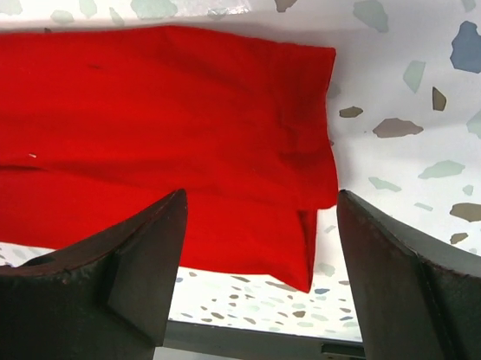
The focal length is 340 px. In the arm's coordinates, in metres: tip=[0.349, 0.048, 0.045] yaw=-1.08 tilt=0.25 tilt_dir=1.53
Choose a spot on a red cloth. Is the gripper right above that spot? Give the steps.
Red cloth: pixel (102, 121)
Where the gripper would land: (275, 150)
Gap right in the image ~ -0.099 m
Gap up in the image ~ 0.000 m
Image right, in the arm's axes = (cos(yaw), sin(yaw)) = (cos(-1.08), sin(-1.08)) = (0.471, -0.882)
Image up, in the arm's axes = (-sin(yaw), cos(yaw)) = (0.882, 0.471)
Move = gap right * image right + gap up * image up = -0.099 * (0.471, -0.882) + 0.000 * (0.882, 0.471) = (-0.047, 0.087) m
Goal = tip + move = (0.349, 0.048) + (-0.047, 0.087) = (0.302, 0.135) m
Length of the move = sqrt((-0.047)**2 + 0.087**2) = 0.099 m
Lined up (within 0.02 m)? 0.099 >= 0.02, so no
